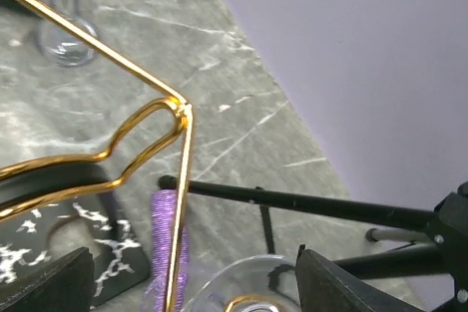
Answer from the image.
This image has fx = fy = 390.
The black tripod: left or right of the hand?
right
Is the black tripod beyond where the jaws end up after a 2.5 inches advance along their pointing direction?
No.
